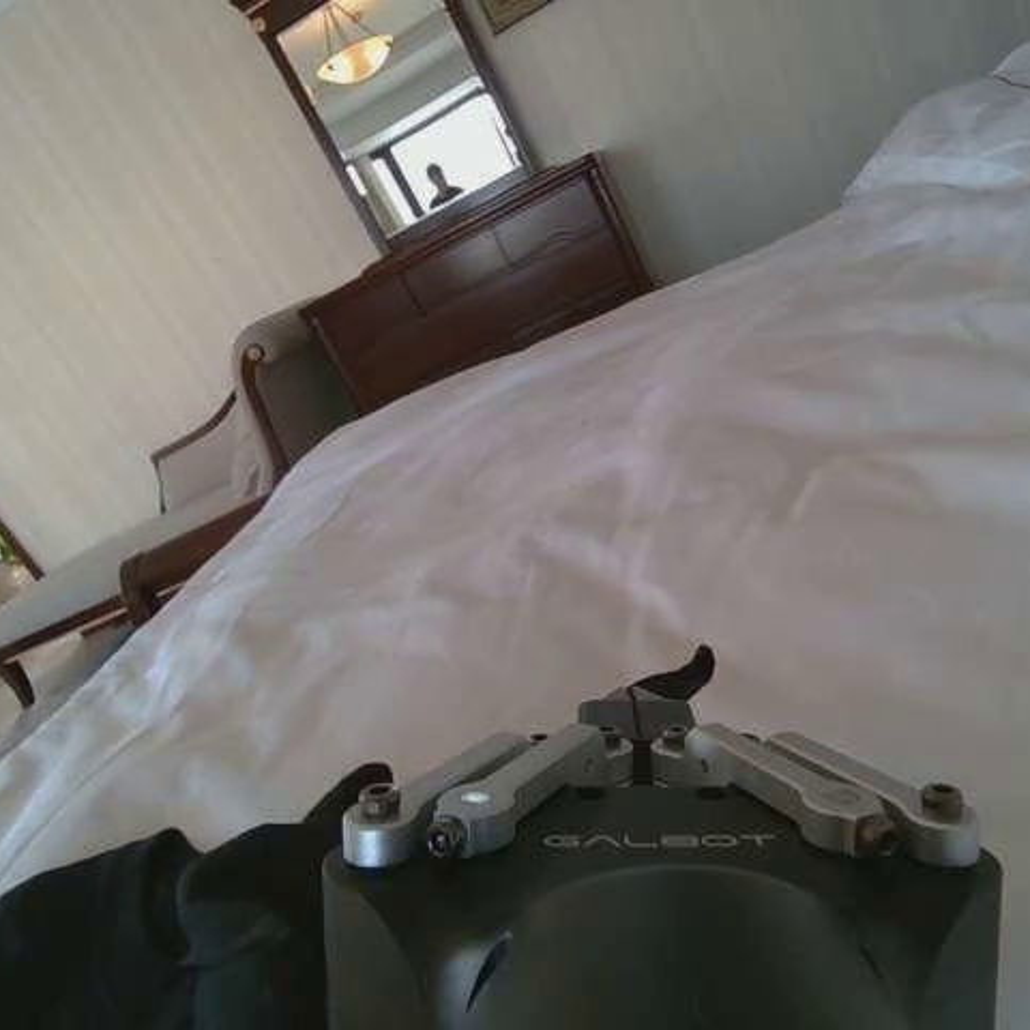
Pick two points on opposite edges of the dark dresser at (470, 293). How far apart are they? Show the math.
Physical size: about 113.2 cm
Opposite edges: (334, 362), (620, 219)
Size in the image = sqrt((620 - 334)^2 + (362 - 219)^2) = 320 px
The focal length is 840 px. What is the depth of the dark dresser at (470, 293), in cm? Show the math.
Distance from the camera = focal length * physical size / size in the image = 840 * 113.2 / 320 = 297.1 cm
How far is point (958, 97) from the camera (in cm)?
122.4
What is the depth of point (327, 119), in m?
3.102
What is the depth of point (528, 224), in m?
2.784
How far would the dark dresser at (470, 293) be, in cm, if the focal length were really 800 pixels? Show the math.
Distance from the camera = focal length * physical size / size in the image = 800 * 113.2 / 320 = 283.0 cm
